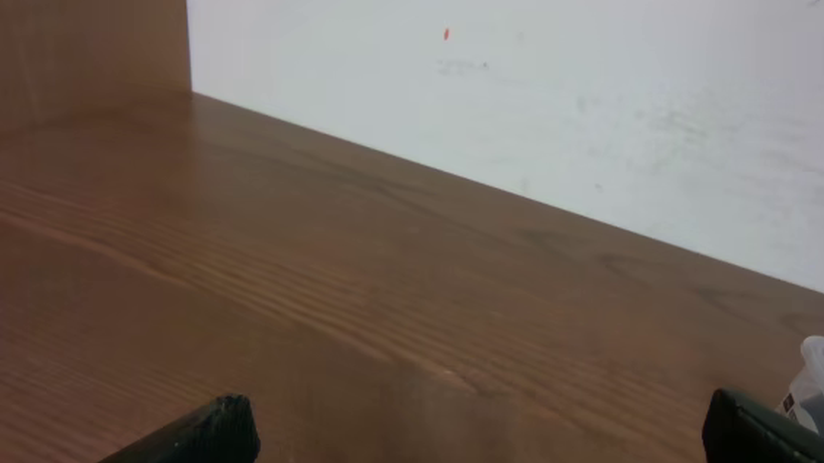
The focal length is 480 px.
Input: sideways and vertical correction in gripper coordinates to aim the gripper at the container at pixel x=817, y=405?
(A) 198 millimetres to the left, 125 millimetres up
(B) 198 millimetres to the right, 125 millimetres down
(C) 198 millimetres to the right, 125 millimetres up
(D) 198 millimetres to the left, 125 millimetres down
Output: B
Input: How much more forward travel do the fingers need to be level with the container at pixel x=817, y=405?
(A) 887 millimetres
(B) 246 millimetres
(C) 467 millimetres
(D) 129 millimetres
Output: D
